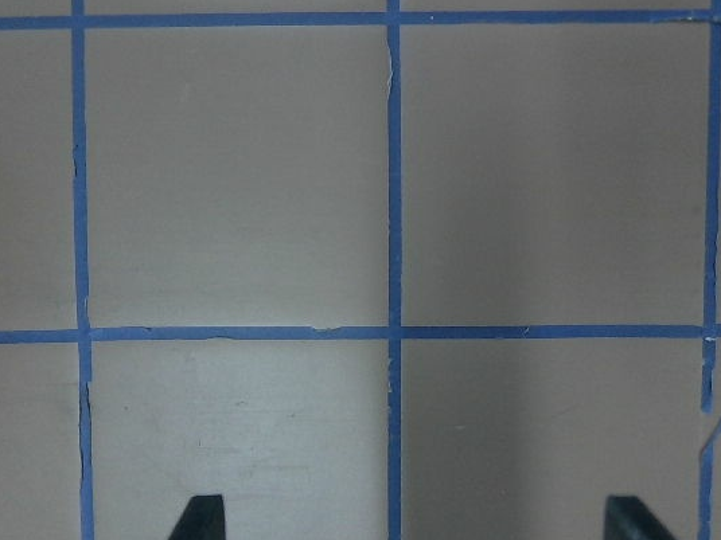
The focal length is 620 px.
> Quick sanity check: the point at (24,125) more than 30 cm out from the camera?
Yep
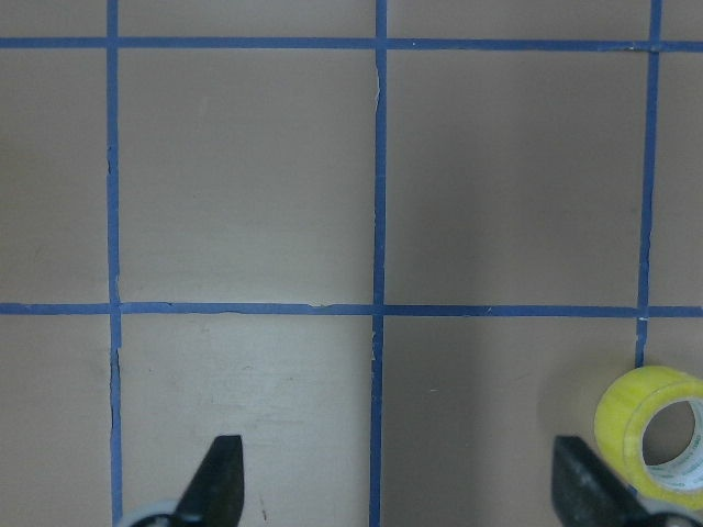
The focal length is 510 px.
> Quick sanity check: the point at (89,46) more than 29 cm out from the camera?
Yep
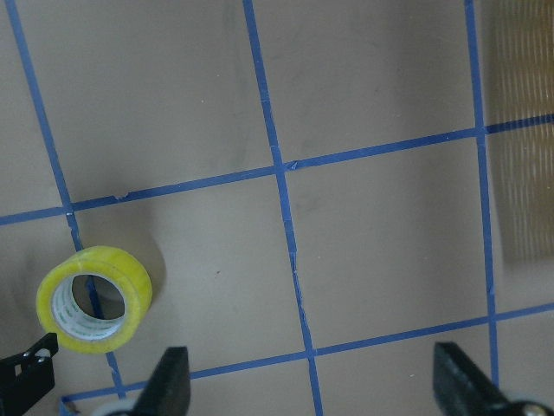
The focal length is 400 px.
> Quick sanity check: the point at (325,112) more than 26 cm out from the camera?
Yep
